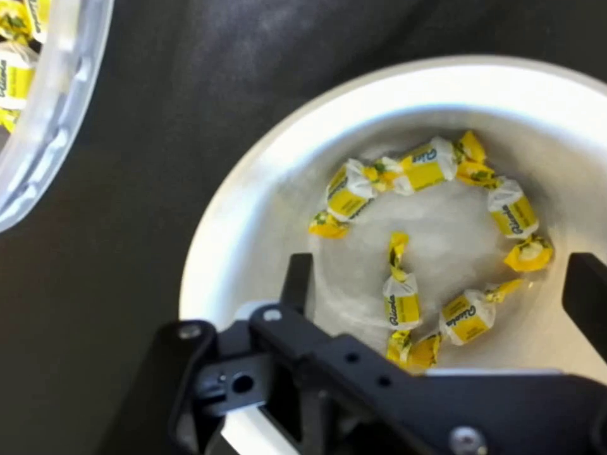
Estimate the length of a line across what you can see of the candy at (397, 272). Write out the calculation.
Real size ≈ 4.2 cm
Endpoints: (393, 233), (404, 329)
Size in pixels = √((404 − 393)² + (329 − 233)²) = 97 px
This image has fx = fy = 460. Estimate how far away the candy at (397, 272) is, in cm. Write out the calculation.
Distance = focal length × real size ÷ size in pixels = 460 × 4.2 ÷ 97 = 19.9 cm
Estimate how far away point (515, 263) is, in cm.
19.4
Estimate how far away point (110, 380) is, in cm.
24.4
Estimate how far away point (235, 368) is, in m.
0.112
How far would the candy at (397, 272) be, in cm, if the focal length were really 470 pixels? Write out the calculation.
Distance = focal length × real size ÷ size in pixels = 470 × 4.2 ÷ 97 = 20.4 cm
